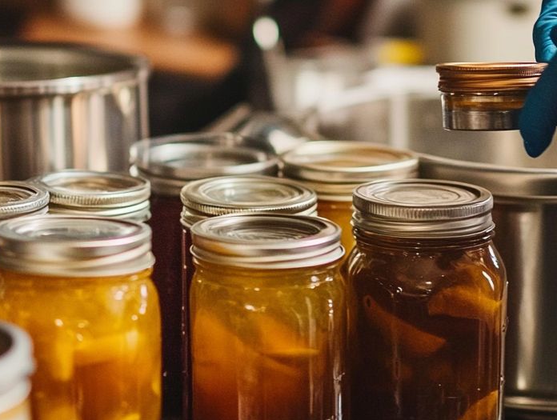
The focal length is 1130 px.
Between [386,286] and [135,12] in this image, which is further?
[135,12]

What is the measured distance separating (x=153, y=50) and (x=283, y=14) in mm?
311

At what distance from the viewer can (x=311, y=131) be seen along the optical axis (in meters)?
1.22

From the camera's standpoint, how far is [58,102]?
107 centimetres

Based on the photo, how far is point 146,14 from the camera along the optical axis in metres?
3.10

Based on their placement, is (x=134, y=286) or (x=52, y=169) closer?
(x=134, y=286)

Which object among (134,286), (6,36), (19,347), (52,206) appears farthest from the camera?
(6,36)

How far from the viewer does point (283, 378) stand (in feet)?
2.69

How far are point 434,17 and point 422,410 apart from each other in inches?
52.7

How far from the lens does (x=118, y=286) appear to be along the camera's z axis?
2.51ft

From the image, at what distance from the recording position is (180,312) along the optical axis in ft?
3.17

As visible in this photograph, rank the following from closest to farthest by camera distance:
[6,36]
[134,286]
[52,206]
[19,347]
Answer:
1. [19,347]
2. [134,286]
3. [52,206]
4. [6,36]

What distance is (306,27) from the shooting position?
2601mm

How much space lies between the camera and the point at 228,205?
891 millimetres

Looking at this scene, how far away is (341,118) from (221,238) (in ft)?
1.84

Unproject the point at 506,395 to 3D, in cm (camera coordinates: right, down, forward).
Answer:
(20, 16, 100)

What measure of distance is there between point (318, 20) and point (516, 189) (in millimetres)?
1776

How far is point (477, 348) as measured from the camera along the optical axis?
86 centimetres

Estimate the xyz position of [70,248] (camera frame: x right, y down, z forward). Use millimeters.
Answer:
(-135, 25, 739)

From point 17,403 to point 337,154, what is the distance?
0.51 metres

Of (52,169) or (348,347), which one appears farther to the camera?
(52,169)

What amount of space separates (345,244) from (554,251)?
18cm

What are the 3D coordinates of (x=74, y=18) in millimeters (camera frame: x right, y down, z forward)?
(-537, -502, 2970)
